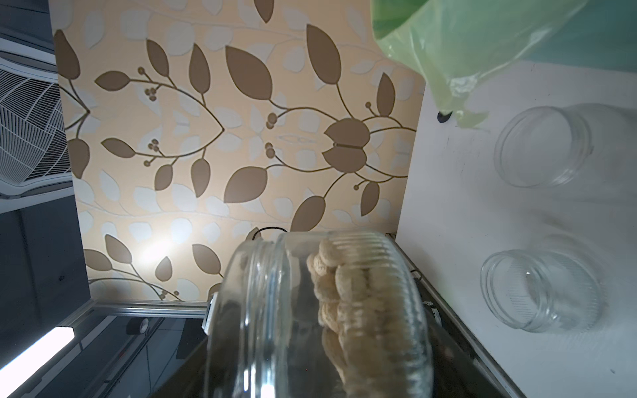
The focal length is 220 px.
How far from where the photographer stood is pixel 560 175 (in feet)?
0.873

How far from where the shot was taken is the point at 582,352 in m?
0.235

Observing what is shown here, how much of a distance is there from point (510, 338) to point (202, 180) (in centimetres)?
76.8

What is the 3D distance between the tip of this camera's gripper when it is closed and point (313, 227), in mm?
653

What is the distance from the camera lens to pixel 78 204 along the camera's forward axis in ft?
2.221

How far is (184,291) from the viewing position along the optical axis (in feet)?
2.548

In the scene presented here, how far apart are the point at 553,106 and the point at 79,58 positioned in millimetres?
1002

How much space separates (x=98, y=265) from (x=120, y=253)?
0.086 metres

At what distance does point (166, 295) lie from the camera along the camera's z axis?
776 millimetres

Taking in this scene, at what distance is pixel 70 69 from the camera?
0.586 m

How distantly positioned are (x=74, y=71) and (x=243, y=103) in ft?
1.431

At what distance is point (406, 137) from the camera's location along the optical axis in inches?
27.04

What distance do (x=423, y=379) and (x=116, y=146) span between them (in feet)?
2.862

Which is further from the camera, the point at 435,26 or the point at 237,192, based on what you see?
the point at 237,192

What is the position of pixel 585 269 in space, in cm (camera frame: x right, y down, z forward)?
(27.9, 7.4, 23.8)

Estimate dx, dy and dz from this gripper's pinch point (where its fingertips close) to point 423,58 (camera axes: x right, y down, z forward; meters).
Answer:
(0.050, -0.116, 0.019)

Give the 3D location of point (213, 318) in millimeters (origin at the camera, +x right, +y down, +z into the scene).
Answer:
(-35, 37, 71)

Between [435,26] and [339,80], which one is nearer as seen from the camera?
[435,26]

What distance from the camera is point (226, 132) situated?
0.649 m

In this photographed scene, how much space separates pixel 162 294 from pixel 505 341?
0.947 metres

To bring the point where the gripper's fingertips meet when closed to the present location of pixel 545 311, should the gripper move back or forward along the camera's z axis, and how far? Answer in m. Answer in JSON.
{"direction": "forward", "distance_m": 0.176}

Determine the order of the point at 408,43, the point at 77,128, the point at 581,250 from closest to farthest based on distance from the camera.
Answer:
the point at 408,43, the point at 581,250, the point at 77,128

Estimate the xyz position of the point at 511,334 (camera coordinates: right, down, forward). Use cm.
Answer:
(26.2, 18.2, 31.2)

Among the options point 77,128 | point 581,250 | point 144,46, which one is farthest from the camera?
point 77,128

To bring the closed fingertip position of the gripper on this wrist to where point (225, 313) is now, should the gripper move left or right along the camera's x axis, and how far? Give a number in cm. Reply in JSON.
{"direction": "left", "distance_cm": 3.2}

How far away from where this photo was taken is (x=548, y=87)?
0.287 m
